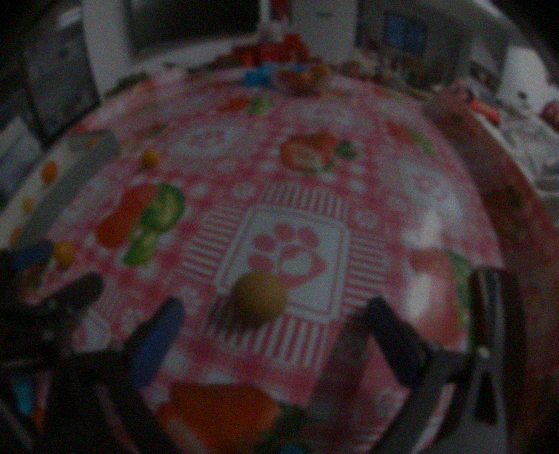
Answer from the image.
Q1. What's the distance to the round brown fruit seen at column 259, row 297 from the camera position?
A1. 0.093 m

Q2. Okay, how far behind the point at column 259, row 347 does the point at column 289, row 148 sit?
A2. 0.105 m

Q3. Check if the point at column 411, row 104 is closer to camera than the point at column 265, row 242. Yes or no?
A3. no

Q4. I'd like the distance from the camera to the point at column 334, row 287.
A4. 0.121 m

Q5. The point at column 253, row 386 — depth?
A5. 0.088 m

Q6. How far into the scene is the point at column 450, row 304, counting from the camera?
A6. 0.108 m

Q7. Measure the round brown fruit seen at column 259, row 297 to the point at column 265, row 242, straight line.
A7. 0.051 m

